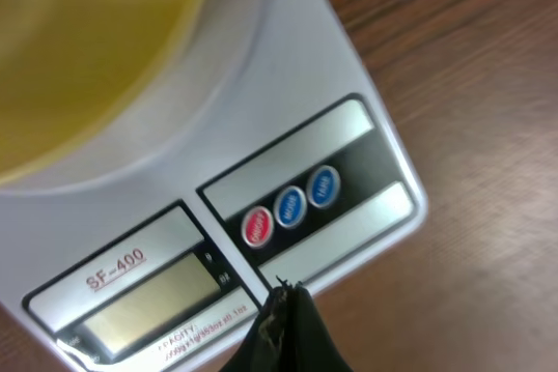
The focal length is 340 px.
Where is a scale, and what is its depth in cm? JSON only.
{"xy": [131, 261], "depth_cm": 12.0}
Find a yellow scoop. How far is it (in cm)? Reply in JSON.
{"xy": [65, 56], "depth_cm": 9.2}
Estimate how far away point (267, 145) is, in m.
0.119
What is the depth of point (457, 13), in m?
0.142
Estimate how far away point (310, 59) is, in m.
0.116
